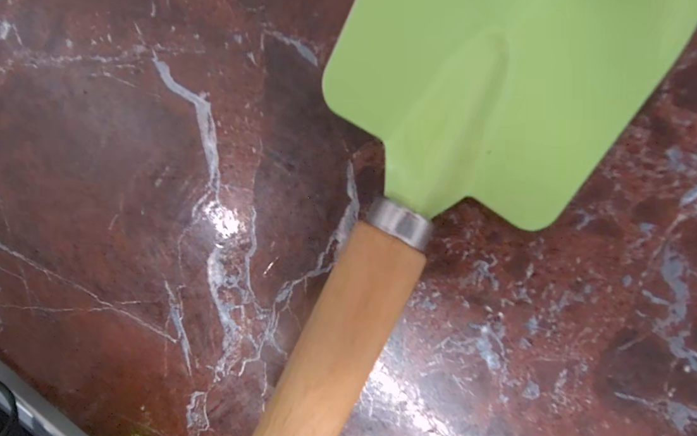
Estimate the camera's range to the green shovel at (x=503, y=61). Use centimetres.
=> 11.6 centimetres or so.
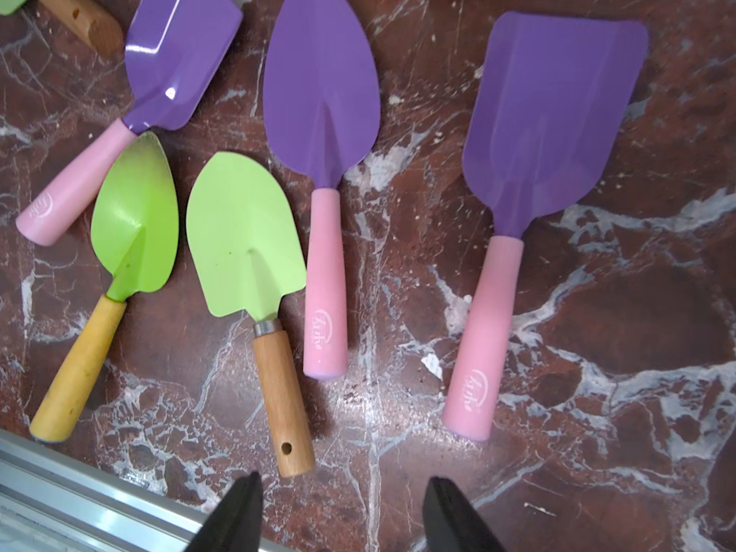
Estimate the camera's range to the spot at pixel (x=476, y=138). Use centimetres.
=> 19.7 centimetres or so.
